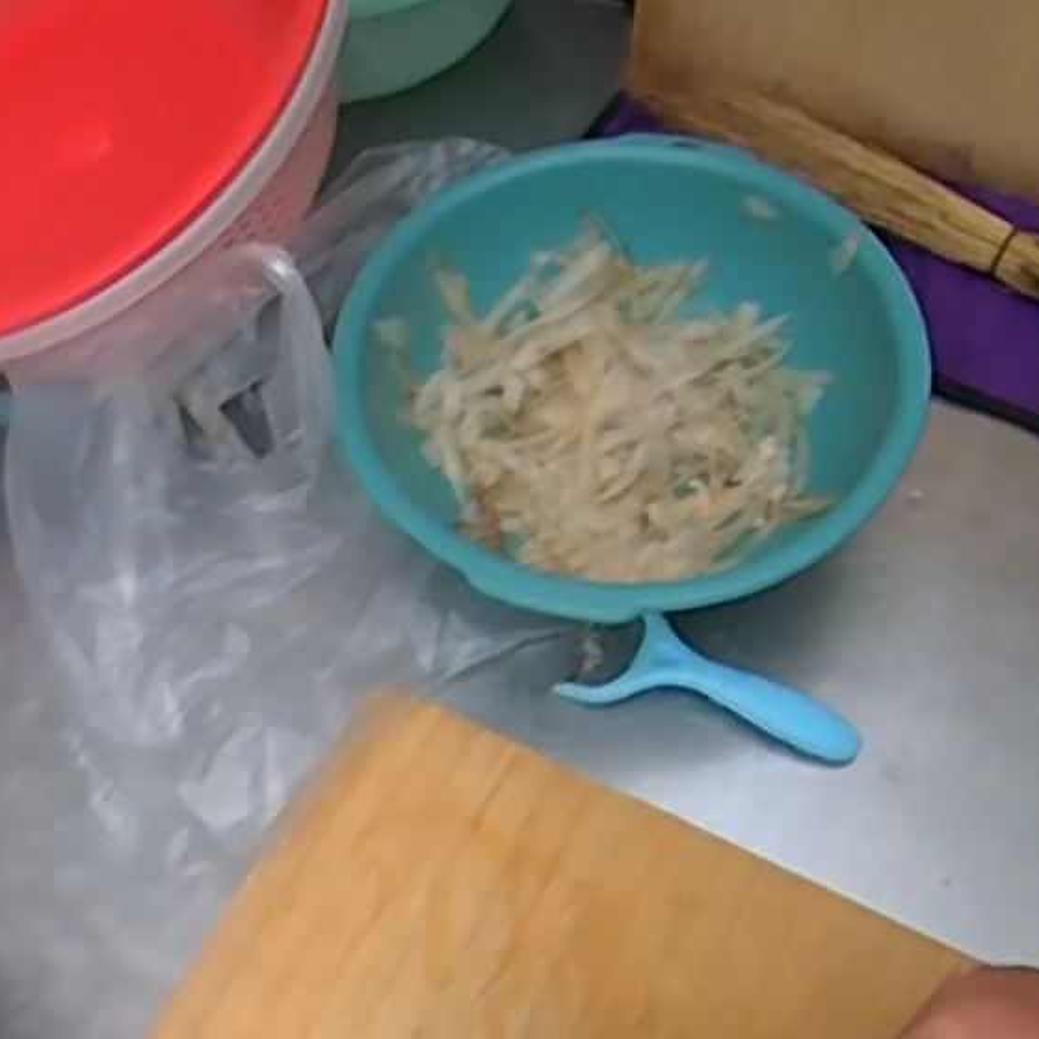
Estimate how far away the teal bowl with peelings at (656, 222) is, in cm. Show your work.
Edge pixels: (332, 370), (932, 370)
Real size: about 31.1 cm
Size in pixels = 932 - 332 = 600 px
Focal length: about 1250 px
Distance from the camera = focal length * real size / size in pixels = 1250 * 31.1 / 600 = 64.8 cm
